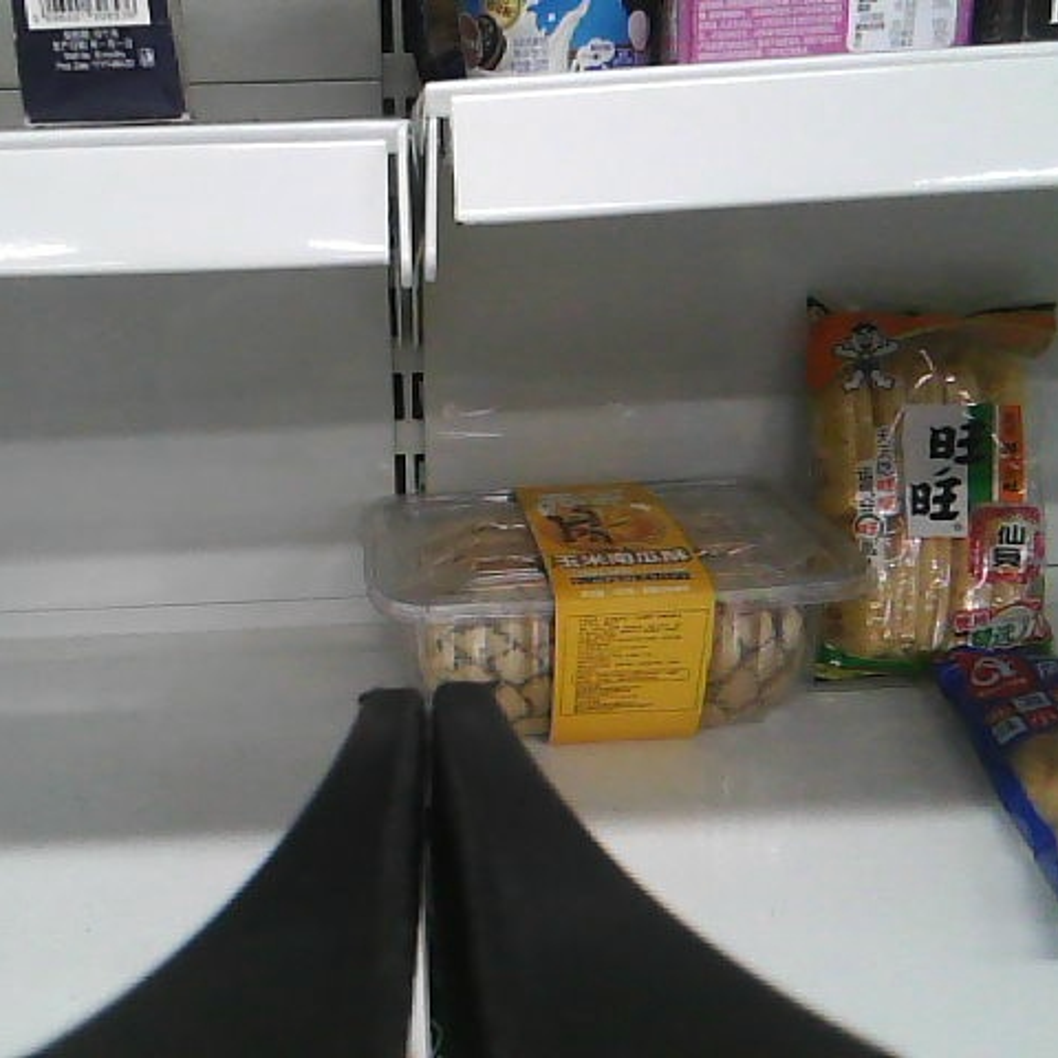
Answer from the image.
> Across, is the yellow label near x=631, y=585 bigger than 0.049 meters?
Yes
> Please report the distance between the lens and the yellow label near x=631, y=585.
0.492 meters
